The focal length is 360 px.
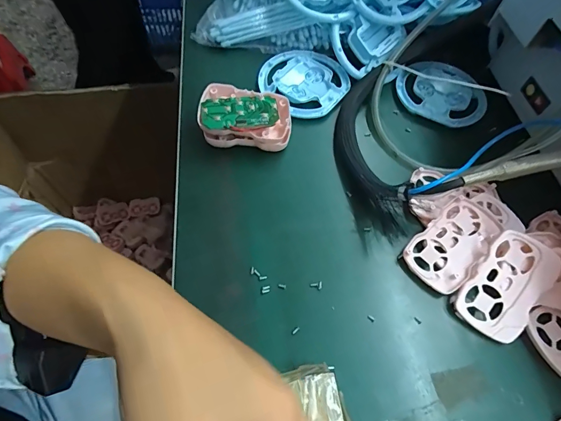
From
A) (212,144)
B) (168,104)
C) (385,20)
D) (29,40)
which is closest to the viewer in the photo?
(212,144)

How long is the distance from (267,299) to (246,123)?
16.6 cm

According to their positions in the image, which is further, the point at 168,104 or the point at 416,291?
the point at 168,104

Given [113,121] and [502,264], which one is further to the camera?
[113,121]

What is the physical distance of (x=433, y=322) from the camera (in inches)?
12.33

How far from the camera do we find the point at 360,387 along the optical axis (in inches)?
11.20

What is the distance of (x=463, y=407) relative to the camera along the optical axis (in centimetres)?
28.1

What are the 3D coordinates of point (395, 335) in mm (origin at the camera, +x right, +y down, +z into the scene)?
(95, 103, 303)

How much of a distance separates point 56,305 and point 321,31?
41.6cm

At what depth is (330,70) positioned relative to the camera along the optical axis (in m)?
0.44

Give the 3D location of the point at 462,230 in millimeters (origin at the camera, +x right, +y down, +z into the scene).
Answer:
(167, 18, 333)

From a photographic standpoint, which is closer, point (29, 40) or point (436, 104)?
point (436, 104)

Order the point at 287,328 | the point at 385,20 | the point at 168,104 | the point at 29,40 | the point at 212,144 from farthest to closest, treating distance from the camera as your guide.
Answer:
the point at 29,40, the point at 168,104, the point at 385,20, the point at 212,144, the point at 287,328

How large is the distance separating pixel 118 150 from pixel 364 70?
70.0cm

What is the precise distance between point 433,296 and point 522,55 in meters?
0.28

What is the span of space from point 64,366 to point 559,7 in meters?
0.47

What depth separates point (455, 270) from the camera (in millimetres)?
320

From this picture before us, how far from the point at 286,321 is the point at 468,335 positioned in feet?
0.51

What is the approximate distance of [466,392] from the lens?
0.29 meters

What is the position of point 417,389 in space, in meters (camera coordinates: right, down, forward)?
(0.106, 0.138, 0.285)

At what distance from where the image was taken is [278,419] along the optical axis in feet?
0.50

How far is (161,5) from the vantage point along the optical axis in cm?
141.6

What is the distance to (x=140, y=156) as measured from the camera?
943 mm
